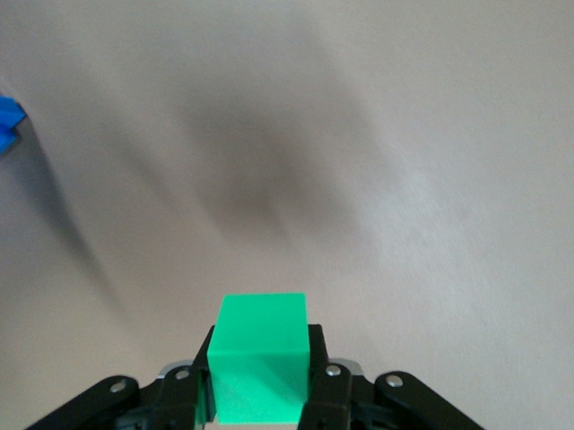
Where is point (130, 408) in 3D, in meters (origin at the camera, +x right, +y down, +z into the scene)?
(-0.049, 0.059, 0.105)

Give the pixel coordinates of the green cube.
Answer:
[261,357]

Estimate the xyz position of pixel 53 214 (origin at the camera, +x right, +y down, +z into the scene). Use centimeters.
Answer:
(-20.0, -0.2, 29.1)

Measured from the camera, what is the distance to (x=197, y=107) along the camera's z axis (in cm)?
25.6

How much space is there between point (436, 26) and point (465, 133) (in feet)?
0.234

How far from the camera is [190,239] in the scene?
0.903ft

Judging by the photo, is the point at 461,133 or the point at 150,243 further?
the point at 150,243

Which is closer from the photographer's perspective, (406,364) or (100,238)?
(406,364)

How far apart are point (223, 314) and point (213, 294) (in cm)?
15.4

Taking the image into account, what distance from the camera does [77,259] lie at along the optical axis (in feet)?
0.967

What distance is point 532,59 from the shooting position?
0.712 feet

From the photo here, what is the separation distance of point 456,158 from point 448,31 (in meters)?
0.081

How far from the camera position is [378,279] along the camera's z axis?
257mm

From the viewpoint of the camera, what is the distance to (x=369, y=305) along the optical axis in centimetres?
26.2

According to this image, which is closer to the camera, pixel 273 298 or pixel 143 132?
pixel 273 298

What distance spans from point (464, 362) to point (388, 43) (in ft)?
0.773

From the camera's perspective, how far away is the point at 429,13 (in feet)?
0.727

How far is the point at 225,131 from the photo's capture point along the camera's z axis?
25.6 cm
